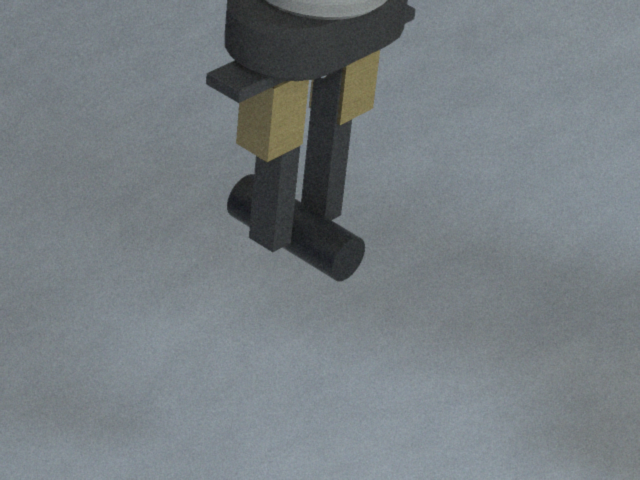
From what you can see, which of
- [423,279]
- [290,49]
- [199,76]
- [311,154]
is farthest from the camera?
[199,76]

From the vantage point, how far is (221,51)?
187.8 centimetres

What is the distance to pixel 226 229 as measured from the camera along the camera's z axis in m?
1.511

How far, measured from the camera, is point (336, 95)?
3.102 feet

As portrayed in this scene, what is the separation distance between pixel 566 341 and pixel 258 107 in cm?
31.7

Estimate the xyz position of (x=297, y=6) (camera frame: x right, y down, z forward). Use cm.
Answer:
(-0.9, -9.2, 88.5)

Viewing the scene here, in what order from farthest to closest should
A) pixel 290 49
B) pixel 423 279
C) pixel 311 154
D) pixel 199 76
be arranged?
pixel 199 76 → pixel 423 279 → pixel 311 154 → pixel 290 49

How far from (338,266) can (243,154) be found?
2.219ft

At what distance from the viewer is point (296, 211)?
3.188 feet

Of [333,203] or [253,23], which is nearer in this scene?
[253,23]

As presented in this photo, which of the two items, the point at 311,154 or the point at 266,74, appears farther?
the point at 311,154

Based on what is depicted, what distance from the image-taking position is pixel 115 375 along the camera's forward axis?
136.9 centimetres

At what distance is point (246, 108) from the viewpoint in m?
0.921

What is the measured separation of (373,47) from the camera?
91.3cm

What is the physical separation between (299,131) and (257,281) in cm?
48.4

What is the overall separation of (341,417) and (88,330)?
30.2 centimetres

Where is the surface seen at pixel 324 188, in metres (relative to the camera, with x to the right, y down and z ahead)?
(0.002, -0.022, 0.973)

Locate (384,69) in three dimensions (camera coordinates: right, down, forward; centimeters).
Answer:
(4.8, -12.7, 167.0)

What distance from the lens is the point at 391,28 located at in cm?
91.7

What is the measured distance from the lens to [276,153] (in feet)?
3.040

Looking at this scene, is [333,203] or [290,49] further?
[333,203]

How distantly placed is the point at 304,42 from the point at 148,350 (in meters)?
0.529

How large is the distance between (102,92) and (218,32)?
113mm
